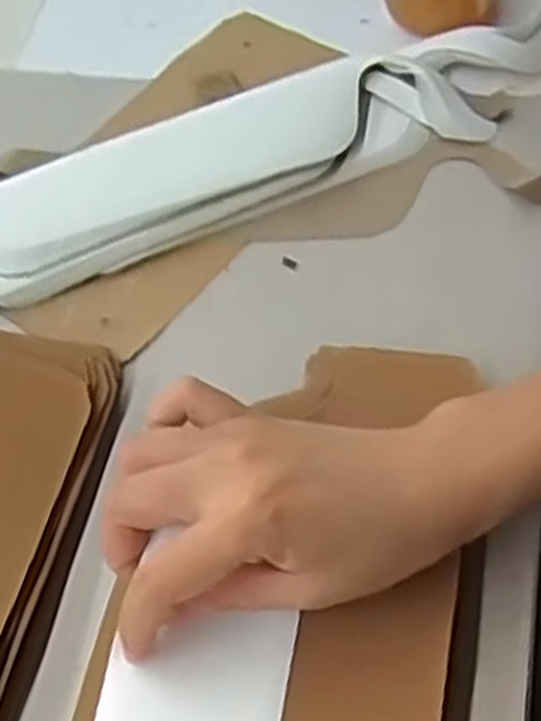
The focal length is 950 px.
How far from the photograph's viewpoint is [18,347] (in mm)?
448

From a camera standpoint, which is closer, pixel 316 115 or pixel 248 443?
pixel 248 443

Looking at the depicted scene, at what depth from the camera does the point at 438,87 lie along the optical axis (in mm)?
520

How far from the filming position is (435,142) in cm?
51.6

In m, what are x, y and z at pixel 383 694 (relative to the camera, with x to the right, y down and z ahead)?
(0.042, 0.123, 0.342)

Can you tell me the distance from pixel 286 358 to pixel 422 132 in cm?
14.6

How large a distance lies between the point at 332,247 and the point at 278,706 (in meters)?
0.24

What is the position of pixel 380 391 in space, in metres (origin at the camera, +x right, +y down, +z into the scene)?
(0.049, 0.014, 0.418)

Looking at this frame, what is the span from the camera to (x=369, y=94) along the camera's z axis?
1.748 feet

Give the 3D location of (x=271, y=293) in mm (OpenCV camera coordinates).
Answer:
(1, -33, 491)

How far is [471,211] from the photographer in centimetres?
49.6

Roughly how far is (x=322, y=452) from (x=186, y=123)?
0.853 ft

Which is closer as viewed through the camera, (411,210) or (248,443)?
(248,443)

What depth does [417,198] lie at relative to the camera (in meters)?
0.51

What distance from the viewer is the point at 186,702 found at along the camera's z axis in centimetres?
35.1

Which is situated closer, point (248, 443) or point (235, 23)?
point (248, 443)

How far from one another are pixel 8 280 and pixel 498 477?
10.92 inches

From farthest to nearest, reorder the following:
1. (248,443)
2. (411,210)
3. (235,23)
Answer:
(235,23), (411,210), (248,443)

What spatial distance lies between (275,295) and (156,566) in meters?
0.20

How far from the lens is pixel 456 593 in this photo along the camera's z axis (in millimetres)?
350

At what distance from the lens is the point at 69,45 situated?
602mm

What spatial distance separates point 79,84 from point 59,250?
0.15m

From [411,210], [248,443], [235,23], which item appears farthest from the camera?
[235,23]
